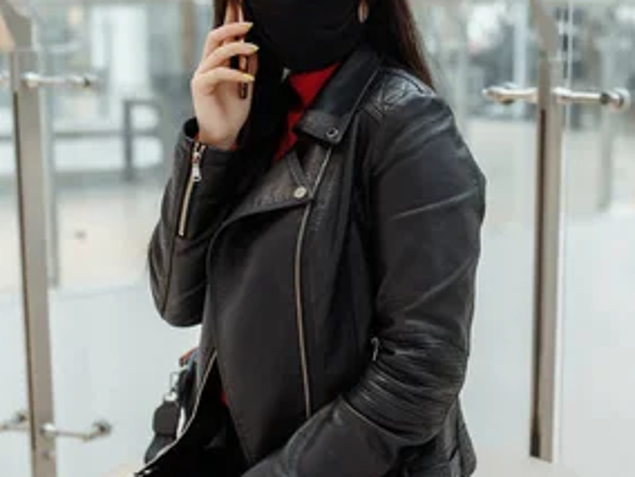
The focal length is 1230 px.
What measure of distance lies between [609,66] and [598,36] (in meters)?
0.34

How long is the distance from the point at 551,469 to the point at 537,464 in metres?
0.03

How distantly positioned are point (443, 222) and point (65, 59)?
3.38 meters

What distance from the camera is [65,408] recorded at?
2.64 m

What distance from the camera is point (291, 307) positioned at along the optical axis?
1.34m

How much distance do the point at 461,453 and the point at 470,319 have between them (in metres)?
0.18

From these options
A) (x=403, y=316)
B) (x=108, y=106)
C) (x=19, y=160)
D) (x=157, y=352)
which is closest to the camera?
(x=403, y=316)

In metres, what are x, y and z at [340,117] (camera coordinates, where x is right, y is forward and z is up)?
(0.03, 1.36, 0.13)

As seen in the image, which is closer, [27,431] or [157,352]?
[27,431]

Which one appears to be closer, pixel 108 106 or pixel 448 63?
pixel 108 106

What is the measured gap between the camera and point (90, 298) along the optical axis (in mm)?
3777

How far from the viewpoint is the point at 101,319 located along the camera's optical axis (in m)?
3.69

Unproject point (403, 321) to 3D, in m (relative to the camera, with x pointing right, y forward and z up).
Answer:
(0.09, 1.30, -0.09)

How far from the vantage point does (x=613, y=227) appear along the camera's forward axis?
19.6 ft

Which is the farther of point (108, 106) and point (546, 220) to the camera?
point (108, 106)

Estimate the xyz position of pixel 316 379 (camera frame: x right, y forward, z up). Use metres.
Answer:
(0.00, 1.35, -0.15)

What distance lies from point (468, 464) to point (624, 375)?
119 inches

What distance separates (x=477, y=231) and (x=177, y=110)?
2.90 metres

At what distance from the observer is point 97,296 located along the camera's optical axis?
3829mm

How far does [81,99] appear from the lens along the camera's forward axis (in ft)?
13.5

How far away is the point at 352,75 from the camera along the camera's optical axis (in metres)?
1.39

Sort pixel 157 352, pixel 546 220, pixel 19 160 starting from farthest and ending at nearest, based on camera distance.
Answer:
pixel 157 352
pixel 19 160
pixel 546 220

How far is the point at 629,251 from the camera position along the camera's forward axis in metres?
5.73
